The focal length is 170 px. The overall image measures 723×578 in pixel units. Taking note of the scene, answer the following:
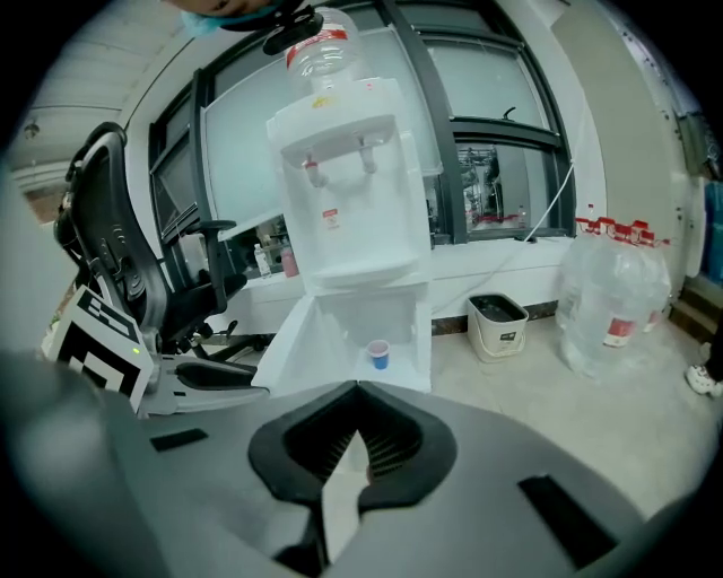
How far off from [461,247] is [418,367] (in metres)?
0.614

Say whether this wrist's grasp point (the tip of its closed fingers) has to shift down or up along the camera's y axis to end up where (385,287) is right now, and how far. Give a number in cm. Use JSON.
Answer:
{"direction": "up", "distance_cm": 7.0}

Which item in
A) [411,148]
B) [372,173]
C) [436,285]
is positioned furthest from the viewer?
[436,285]

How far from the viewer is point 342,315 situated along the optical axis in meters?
0.514

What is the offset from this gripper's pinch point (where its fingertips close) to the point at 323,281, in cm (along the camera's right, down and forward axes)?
(-8.0, -8.3, 26.5)

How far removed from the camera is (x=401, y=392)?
9.1 cm

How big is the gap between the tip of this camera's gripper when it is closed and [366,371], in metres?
0.489

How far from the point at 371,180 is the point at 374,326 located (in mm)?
459

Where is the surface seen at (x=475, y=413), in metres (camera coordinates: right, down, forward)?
(0.052, 0.055, 0.061)

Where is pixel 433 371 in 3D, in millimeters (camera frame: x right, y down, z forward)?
(257, 281, 569)

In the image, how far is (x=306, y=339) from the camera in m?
0.305

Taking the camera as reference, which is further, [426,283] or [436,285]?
[436,285]

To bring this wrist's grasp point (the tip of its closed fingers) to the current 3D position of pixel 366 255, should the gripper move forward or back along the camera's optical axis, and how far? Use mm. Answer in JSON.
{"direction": "forward", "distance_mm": 258}

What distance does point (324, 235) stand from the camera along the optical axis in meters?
0.363

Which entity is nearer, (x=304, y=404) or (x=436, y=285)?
(x=304, y=404)

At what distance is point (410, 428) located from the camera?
0.203 ft

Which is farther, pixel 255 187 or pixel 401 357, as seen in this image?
pixel 255 187

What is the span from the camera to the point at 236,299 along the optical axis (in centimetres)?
84.8

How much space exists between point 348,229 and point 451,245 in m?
0.703

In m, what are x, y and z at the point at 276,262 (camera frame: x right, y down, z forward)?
(-0.623, -0.236, 1.136)

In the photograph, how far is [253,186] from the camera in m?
0.904

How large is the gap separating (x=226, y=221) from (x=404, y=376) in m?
0.847

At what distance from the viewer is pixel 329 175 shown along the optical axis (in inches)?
12.28

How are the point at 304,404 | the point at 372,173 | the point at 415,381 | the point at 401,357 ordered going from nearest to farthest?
the point at 304,404, the point at 372,173, the point at 415,381, the point at 401,357

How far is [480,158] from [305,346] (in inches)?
52.79

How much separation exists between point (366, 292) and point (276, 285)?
58.6 cm

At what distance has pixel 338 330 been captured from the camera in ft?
1.631
